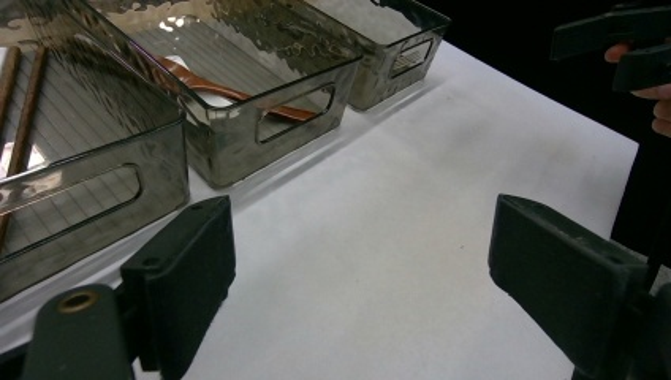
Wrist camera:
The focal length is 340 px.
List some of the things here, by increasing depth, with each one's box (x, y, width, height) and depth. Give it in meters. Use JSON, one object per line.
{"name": "transparent gray plastic bin", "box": [0, 0, 188, 301], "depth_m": 0.171}
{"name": "brown wooden chopstick", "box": [0, 46, 47, 201], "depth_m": 0.235}
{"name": "transparent gray plastic bin", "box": [89, 0, 272, 188], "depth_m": 0.246}
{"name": "brown wooden spoon", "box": [155, 55, 160, 67], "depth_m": 0.302}
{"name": "transparent gray plastic bin", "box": [304, 0, 147, 111], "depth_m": 0.399}

